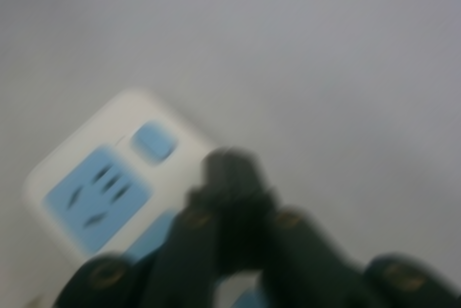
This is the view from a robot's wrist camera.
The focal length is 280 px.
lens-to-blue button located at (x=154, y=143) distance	12 centimeters
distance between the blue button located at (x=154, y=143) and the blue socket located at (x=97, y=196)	3 centimeters
